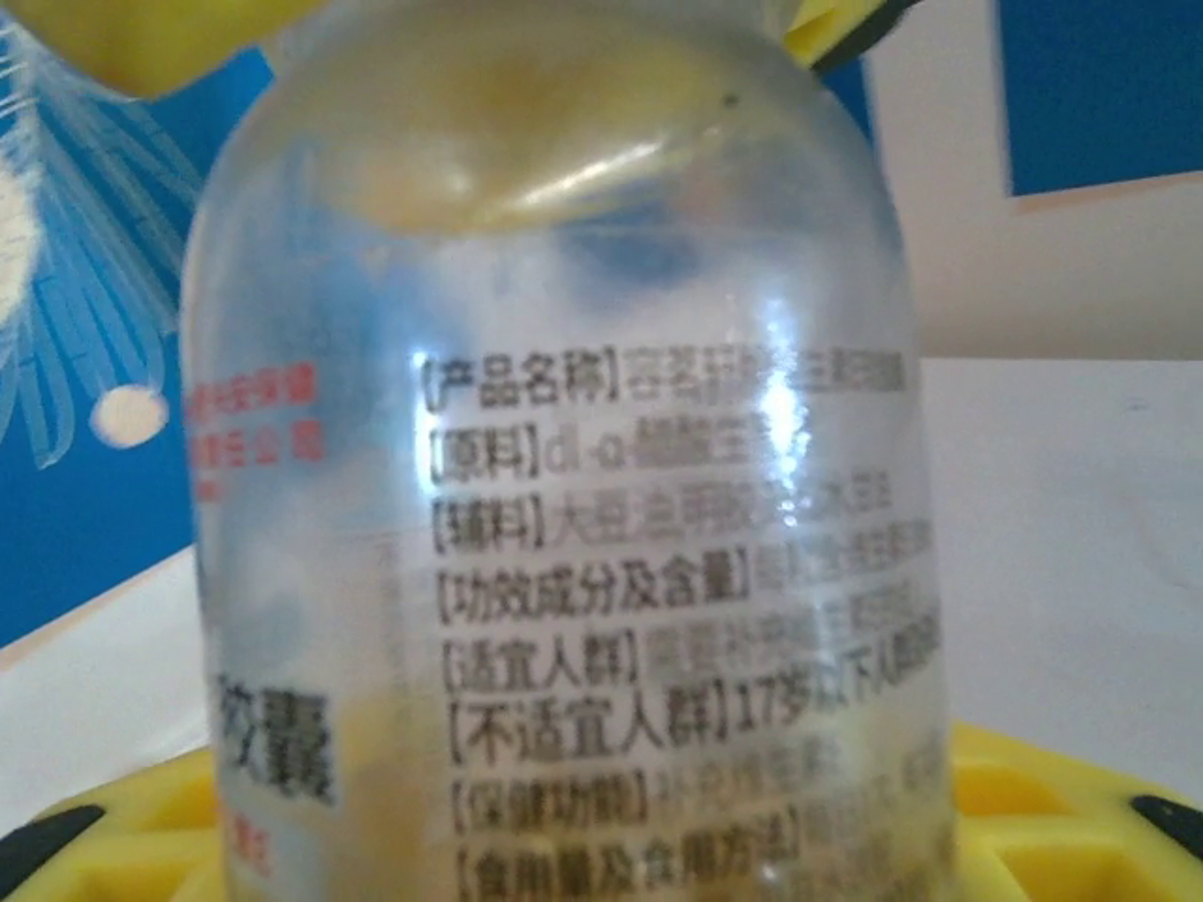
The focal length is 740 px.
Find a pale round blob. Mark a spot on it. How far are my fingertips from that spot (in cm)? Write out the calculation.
Where the fingertips would meet: pixel (614, 725), depth ≈ 9.4 cm
Pale round blob: pixel (132, 414), depth ≈ 43.9 cm
Forward = object depth - fingertip depth = 43.9 - 9.4 = 34.5 cm
Right of the fingertips ≈ -28.3 cm
Down from the fingertips ≈ -5.6 cm
Total distance = √(forward² + right² + down²) = √(34.5² + (-28.3)² + (-5.6)²) = 45.0 cm
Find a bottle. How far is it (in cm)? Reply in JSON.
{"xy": [570, 596], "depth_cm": 4.9}
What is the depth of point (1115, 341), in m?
0.624
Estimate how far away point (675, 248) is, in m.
0.055
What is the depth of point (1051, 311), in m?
0.651
